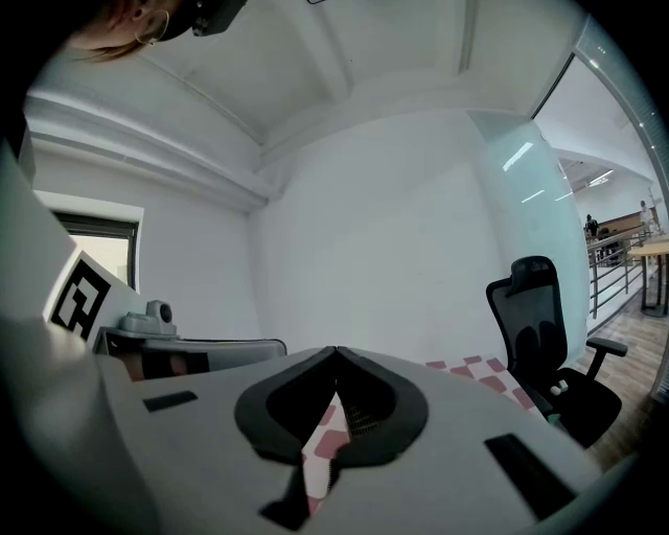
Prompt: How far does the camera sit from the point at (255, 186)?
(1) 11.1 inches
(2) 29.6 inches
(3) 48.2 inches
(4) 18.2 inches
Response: (3)

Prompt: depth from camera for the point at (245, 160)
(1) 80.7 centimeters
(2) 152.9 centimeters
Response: (2)

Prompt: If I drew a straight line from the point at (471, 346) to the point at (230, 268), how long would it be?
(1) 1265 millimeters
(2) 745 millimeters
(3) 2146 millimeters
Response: (3)

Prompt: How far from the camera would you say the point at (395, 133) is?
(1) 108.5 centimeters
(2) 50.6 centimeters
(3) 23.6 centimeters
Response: (1)

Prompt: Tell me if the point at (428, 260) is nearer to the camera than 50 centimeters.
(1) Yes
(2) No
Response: (2)

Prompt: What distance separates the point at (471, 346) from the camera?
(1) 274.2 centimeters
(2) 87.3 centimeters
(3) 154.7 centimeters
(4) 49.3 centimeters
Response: (2)

